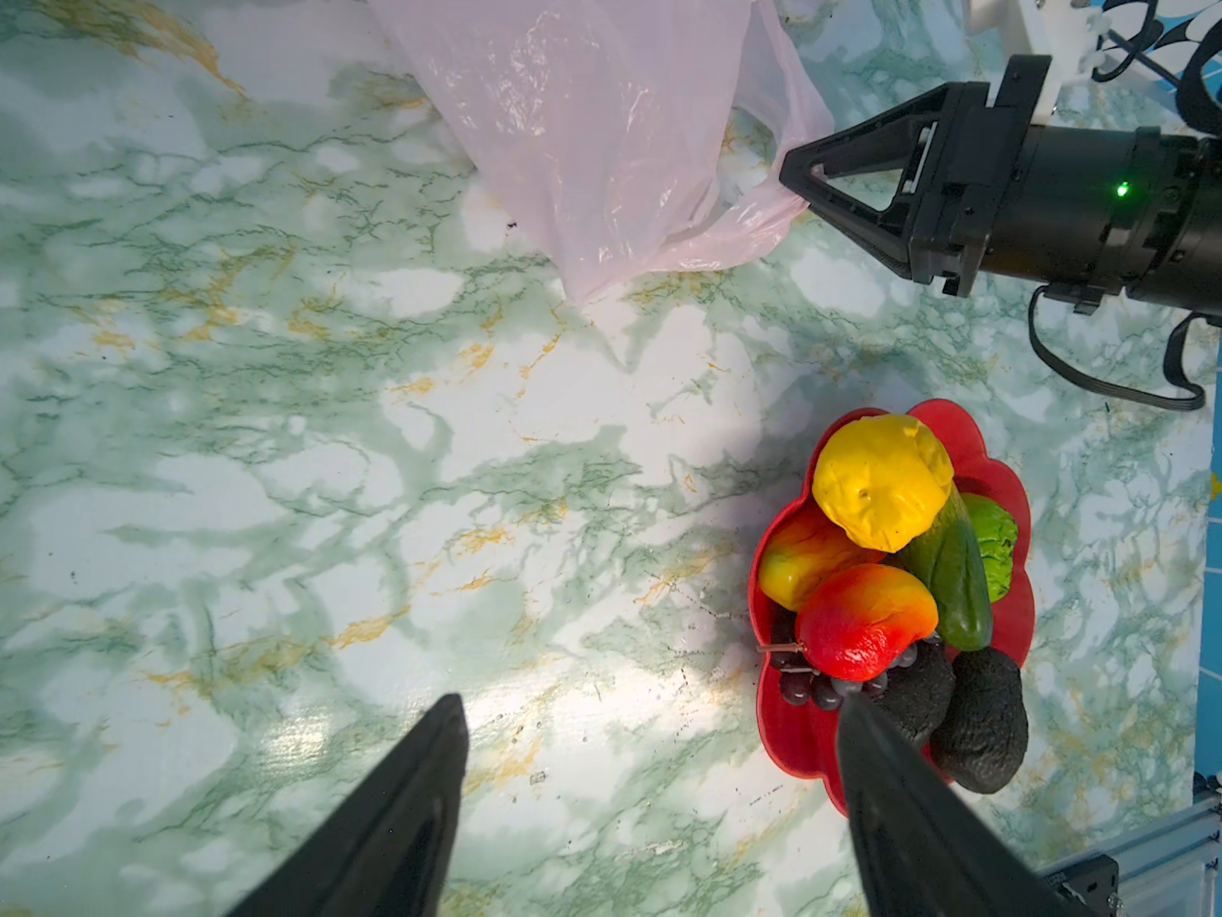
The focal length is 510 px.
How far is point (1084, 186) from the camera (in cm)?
19.5
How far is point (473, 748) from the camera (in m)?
0.286
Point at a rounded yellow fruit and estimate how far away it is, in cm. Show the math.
Location: (885, 469)
Edges: (837, 524), (930, 431)
Size in the image = sqrt((930 - 837)^2 + (524 - 431)^2) = 132 px
Actual size: about 7.1 cm
Depth = focal length * actual size / size in the image = 510 * 7.1 / 132 = 27.4 cm
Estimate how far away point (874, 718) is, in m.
0.086
